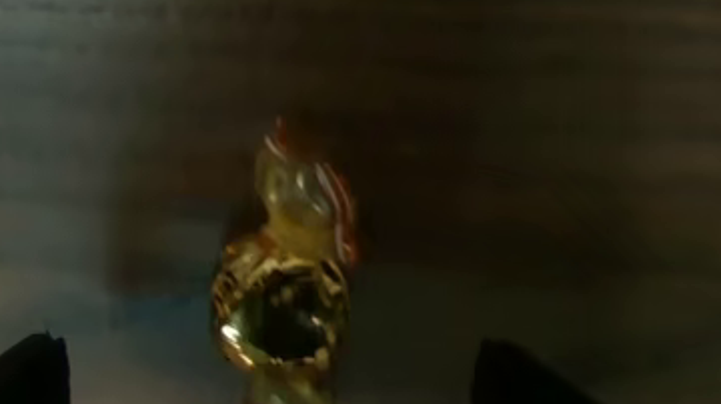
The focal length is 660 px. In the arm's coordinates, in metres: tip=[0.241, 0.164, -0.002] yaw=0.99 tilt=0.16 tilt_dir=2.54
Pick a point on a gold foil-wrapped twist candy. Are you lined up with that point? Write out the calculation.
Gold foil-wrapped twist candy: at (287, 283)
Where the gripper would land: (281, 341)
Gap right in the image ≈ 0.000 m
Gap up in the image ≈ 0.011 m
Image right, in the arm's axes = (cos(yaw), sin(yaw)) = (cos(0.99), sin(0.99)) = (0.549, 0.836)
Image up, in the arm's axes = (-sin(yaw), cos(yaw)) = (-0.836, 0.549)
Move = gap right × image right + gap up × image up = 0.000 × (0.549, 0.836) + 0.011 × (-0.836, 0.549) = (-0.009, 0.006) m
New position = tip + move = (0.241, 0.164) + (-0.009, 0.006) = (0.232, 0.170) m
Distance to move = √((-0.009)² + 0.006²) = 0.011 m
Lined up (within 0.02 m)? 0.011 < 0.02, so yes
